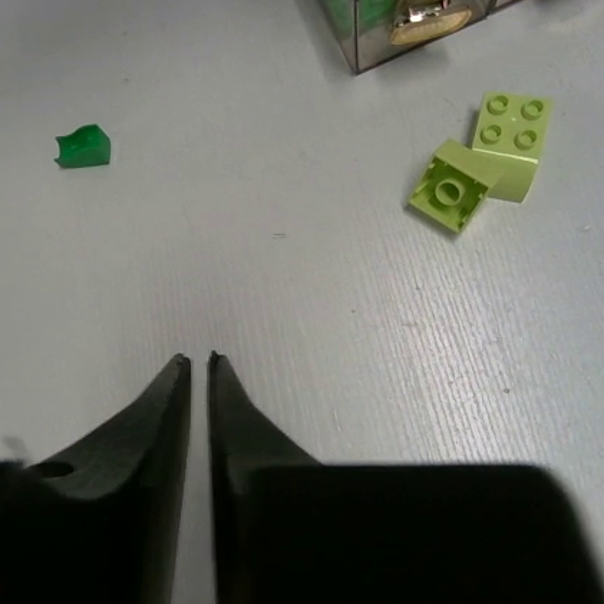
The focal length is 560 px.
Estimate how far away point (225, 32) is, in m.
0.343
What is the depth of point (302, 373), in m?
0.294
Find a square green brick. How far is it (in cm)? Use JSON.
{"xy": [512, 124], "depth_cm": 27.5}
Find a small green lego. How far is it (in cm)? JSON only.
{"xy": [455, 185], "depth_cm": 27.5}
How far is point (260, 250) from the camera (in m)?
0.312
